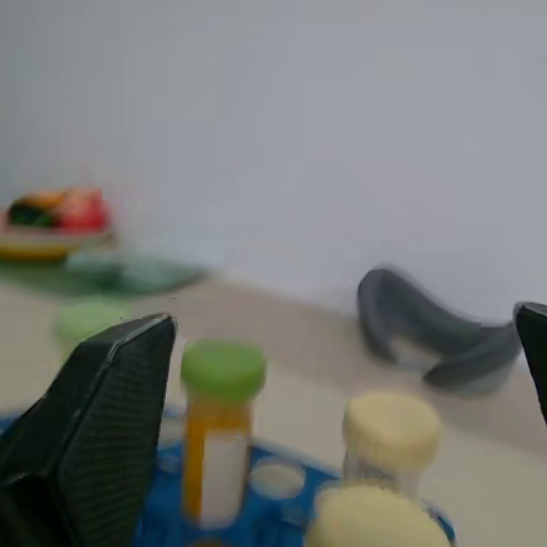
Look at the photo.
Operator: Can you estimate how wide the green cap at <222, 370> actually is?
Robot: 3.2 centimetres.
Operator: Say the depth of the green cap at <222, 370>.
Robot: 18.6 centimetres.
